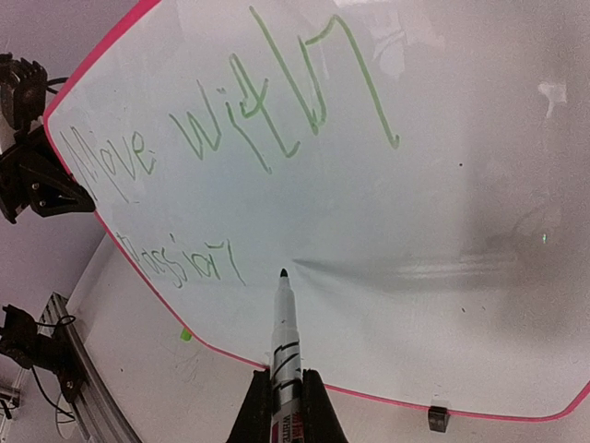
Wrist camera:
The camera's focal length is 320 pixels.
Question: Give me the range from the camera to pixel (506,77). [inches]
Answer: 2.3

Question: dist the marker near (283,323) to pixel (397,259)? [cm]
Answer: 4.8

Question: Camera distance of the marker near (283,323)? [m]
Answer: 0.112

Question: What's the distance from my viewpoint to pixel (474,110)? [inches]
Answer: 2.7

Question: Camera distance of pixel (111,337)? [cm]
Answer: 44.9

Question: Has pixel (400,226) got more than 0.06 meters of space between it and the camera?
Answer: Yes

